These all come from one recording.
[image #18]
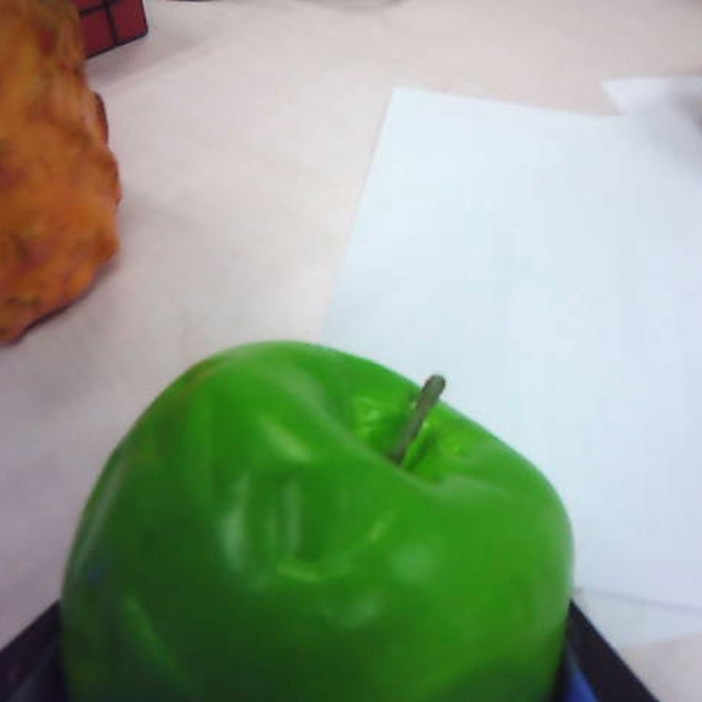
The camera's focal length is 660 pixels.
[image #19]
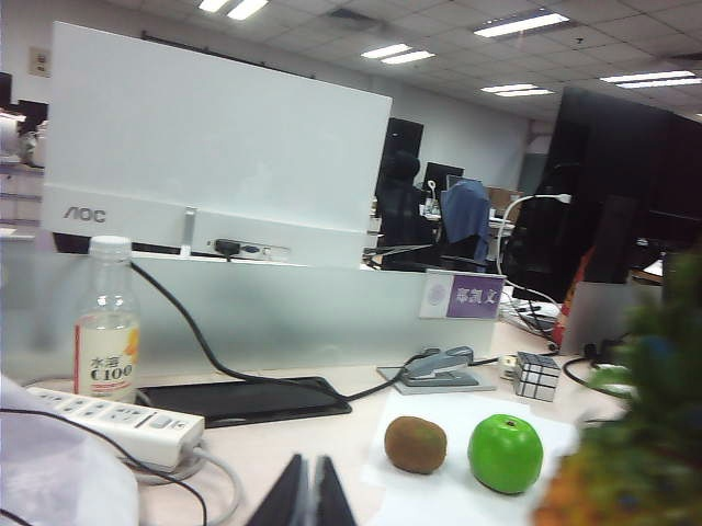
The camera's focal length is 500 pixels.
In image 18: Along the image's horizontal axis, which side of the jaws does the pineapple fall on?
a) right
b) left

b

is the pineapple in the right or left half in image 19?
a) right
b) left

a

